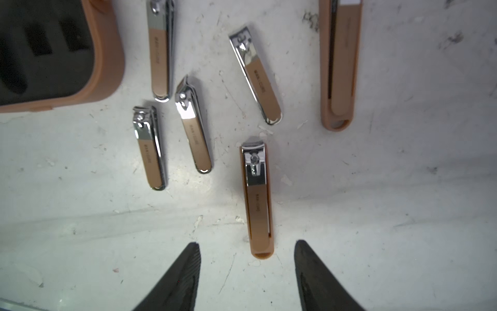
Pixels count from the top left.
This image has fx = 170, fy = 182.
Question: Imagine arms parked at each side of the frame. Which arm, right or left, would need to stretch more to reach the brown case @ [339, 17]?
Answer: Left

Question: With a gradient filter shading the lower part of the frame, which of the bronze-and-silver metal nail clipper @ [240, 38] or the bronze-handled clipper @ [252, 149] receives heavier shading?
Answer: The bronze-handled clipper

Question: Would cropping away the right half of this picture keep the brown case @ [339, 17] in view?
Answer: No

